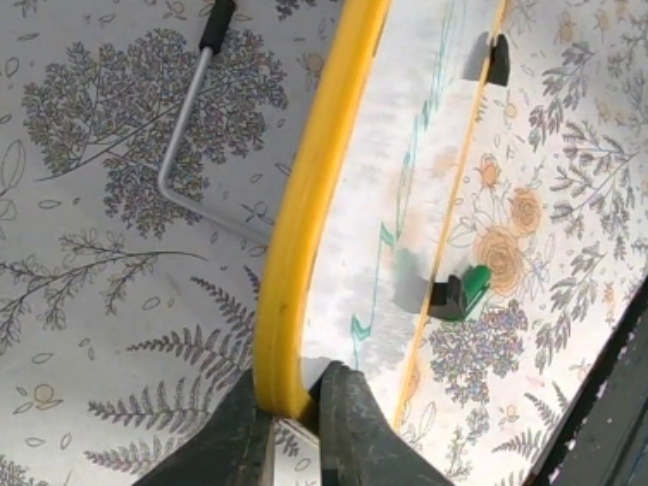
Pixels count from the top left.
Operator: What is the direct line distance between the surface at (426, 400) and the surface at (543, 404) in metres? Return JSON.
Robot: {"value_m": 0.100}
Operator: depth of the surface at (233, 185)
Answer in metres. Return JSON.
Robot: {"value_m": 0.354}
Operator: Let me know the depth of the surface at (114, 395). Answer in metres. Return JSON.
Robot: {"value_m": 0.308}
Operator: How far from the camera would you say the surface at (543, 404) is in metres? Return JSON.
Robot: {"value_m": 0.462}
